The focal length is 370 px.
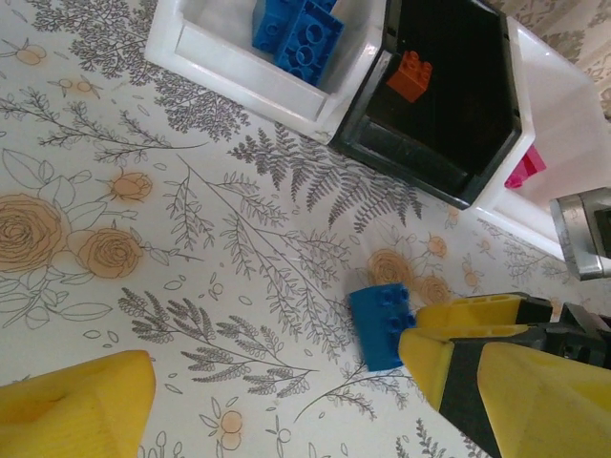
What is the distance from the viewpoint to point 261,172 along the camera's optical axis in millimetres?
246

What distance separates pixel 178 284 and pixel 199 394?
5.6 centimetres

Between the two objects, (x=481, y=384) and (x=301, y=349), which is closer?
(x=481, y=384)

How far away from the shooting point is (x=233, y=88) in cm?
22.1

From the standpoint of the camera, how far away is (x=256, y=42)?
27.5cm

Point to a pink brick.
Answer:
[527,164]

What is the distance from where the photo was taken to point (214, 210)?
0.221 metres

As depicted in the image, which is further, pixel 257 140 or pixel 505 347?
pixel 257 140

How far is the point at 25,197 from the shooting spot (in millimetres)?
179

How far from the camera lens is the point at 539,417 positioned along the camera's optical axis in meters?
0.070

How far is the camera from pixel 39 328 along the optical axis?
163 millimetres

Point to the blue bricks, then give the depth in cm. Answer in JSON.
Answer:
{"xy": [298, 38], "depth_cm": 26.0}

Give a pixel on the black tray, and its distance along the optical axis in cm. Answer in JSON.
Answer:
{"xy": [420, 157], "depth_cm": 26.1}

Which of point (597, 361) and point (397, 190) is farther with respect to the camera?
point (397, 190)

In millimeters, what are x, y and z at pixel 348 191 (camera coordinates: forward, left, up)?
(273, -29, 28)

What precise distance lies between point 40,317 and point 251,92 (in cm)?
16.0

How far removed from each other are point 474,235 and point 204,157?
0.230 m

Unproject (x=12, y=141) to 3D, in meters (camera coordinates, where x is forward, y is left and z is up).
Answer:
(0.186, 0.150, 0.044)

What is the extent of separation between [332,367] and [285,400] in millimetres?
34

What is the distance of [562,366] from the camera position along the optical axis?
76 mm
